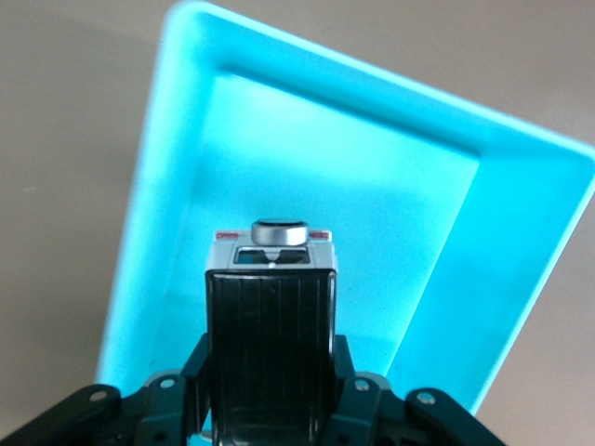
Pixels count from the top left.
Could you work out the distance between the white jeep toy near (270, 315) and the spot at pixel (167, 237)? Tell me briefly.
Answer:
Close to 16.1 centimeters.
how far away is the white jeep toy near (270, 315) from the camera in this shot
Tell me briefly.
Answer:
Roughly 12.3 centimeters from the viewpoint.
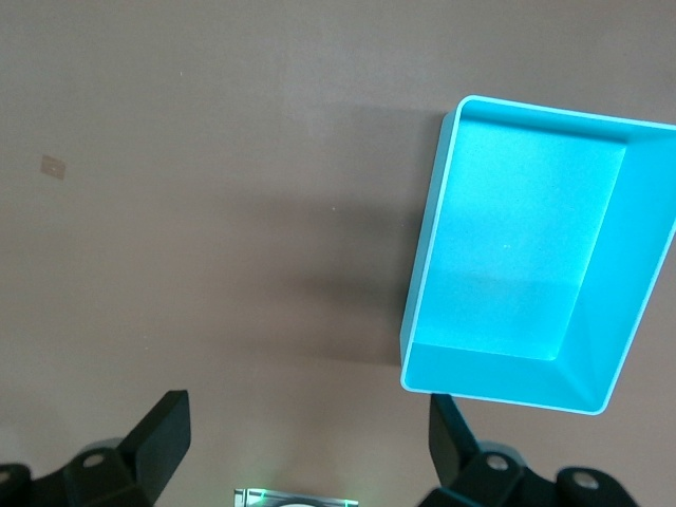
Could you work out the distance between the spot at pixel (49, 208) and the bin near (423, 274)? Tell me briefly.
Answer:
Close to 47.6 centimeters.
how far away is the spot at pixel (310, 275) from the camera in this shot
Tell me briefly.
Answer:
Roughly 53.6 centimeters from the viewpoint.
